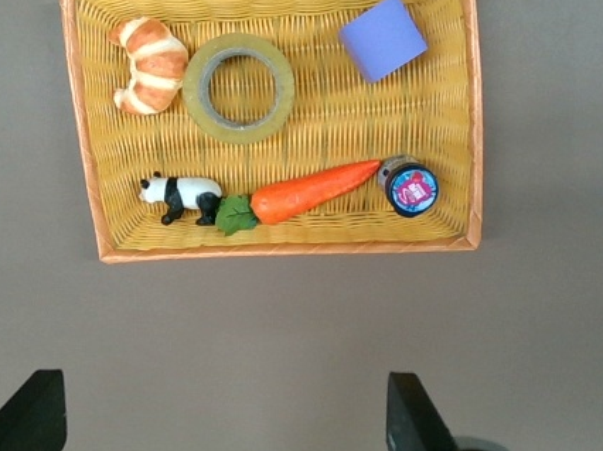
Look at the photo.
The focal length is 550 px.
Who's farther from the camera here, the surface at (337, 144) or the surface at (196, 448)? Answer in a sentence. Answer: Ranking the surface at (337, 144) and the surface at (196, 448) by depth, the farther comes out as the surface at (196, 448).
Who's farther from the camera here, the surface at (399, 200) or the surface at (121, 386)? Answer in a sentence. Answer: Ranking the surface at (399, 200) and the surface at (121, 386) by depth, the farther comes out as the surface at (121, 386).
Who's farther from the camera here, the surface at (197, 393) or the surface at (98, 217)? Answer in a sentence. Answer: Ranking the surface at (197, 393) and the surface at (98, 217) by depth, the farther comes out as the surface at (197, 393).
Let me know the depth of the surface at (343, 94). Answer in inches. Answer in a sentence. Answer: The distance between the lens and the surface at (343, 94) is 23.1 in.
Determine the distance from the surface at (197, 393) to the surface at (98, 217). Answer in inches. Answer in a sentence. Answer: The distance of the surface at (197, 393) from the surface at (98, 217) is about 10.1 in.
